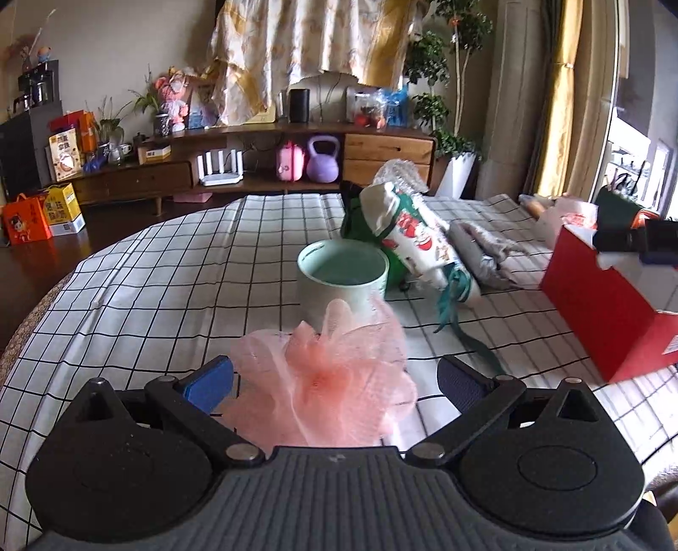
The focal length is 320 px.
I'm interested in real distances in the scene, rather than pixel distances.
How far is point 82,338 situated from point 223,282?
206mm

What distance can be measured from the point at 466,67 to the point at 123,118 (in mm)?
2239

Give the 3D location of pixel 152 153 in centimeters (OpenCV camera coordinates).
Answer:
(-105.8, -74.2, 150.7)

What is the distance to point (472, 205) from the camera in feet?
2.22

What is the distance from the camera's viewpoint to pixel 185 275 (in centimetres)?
40.7

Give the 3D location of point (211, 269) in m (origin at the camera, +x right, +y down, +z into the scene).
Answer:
(-0.172, -0.017, 0.420)

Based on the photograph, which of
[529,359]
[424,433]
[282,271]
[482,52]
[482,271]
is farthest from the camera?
[482,52]

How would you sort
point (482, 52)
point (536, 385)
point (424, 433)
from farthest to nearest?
point (482, 52)
point (536, 385)
point (424, 433)

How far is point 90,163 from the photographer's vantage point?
1.48 metres

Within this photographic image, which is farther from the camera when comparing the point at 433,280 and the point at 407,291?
the point at 407,291

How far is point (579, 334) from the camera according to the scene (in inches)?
12.59

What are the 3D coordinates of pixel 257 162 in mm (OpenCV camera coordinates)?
(-498, -757, 1882)

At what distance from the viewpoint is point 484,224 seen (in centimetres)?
59.8

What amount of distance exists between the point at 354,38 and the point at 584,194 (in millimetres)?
1623

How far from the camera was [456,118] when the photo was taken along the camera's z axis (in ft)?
5.38

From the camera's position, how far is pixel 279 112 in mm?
1713

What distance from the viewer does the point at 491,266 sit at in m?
0.37

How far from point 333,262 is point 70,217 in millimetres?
2050

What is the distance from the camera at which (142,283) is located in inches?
15.16

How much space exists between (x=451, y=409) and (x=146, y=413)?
245 millimetres

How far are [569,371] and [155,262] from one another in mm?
578

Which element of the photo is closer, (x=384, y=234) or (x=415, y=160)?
(x=384, y=234)
